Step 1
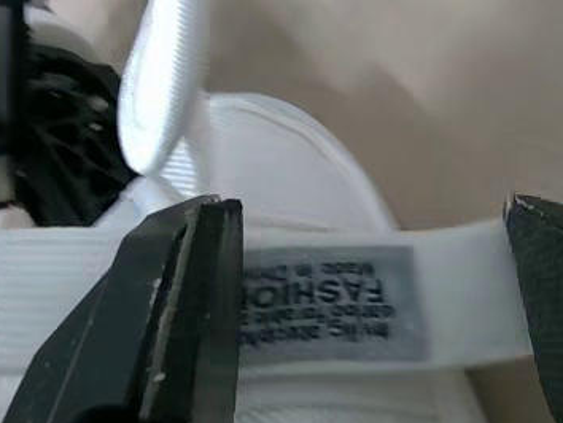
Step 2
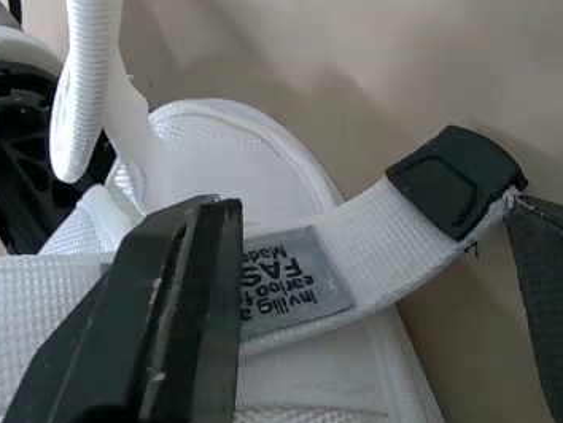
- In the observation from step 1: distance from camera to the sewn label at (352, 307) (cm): 10
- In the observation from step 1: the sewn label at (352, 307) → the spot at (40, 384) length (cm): 5
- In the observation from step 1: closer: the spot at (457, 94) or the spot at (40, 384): spot at (40, 384)
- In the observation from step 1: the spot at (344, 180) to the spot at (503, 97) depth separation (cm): 3
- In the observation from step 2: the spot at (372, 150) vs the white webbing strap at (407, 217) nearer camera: white webbing strap at (407, 217)
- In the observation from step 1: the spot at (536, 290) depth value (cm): 9
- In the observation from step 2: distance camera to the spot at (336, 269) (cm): 11
